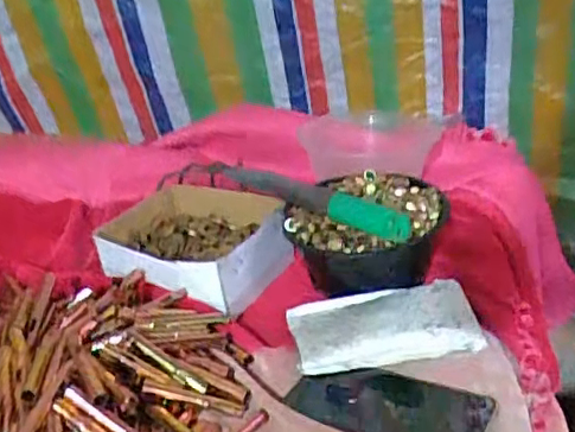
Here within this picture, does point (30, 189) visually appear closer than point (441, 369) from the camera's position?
No

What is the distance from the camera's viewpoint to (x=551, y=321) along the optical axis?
36.83 inches

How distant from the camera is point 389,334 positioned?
1.859 ft

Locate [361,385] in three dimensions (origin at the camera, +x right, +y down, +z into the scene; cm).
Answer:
(5.9, 13.6, 53.9)

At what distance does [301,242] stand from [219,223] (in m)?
0.15

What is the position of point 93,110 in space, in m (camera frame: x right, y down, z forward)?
(-0.282, -0.152, 0.977)

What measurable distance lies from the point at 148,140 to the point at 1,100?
22.7 cm

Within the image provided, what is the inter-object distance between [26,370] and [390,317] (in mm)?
299

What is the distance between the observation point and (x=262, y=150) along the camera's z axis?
888 millimetres

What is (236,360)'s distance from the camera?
0.58 m

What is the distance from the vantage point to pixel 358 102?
98.1 centimetres

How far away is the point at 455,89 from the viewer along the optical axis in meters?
1.00

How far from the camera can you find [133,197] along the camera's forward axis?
0.85 metres

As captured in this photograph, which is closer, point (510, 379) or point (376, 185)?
point (510, 379)

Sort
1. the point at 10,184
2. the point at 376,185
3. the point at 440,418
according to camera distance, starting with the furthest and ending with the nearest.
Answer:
the point at 10,184 → the point at 376,185 → the point at 440,418

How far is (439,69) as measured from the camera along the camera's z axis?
913 millimetres

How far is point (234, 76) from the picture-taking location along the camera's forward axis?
923 mm

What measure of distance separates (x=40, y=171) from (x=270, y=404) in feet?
1.64

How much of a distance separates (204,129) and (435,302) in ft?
1.38

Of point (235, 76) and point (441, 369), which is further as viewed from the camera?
point (235, 76)

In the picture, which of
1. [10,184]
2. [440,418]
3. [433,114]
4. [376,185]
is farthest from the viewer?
[433,114]

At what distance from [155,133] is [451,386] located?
600 millimetres

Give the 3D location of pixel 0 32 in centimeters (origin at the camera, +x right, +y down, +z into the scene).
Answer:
(-39.4, -25.1, 92.5)
